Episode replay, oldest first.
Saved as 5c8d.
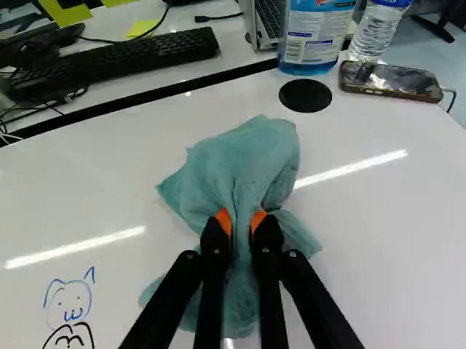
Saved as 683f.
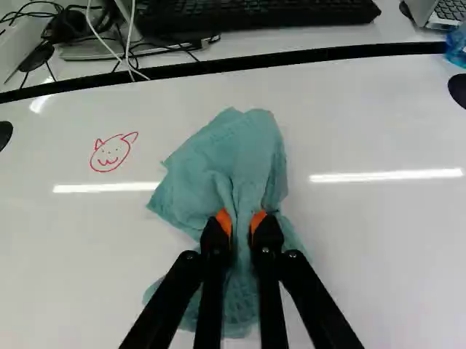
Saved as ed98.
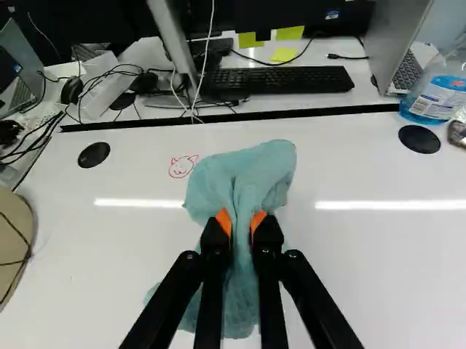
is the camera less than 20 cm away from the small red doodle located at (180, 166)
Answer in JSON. {"value": false}
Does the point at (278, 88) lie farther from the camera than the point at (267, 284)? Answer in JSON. {"value": true}
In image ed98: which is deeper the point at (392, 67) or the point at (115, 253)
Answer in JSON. {"value": "point at (392, 67)"}
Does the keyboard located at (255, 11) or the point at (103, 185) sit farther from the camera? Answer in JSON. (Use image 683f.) {"value": "keyboard located at (255, 11)"}
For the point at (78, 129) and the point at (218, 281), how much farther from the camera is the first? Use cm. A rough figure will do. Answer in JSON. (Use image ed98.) {"value_cm": 45}
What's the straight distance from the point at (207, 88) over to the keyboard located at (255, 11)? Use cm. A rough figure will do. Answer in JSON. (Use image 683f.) {"value_cm": 17}
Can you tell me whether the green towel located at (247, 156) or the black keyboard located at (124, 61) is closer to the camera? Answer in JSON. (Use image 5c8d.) {"value": "green towel"}
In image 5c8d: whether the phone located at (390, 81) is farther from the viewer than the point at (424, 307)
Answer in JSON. {"value": true}
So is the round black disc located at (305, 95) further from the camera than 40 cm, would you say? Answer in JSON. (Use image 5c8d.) {"value": false}
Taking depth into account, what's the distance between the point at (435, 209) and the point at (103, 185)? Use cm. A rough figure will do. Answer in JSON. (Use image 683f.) {"value_cm": 43}
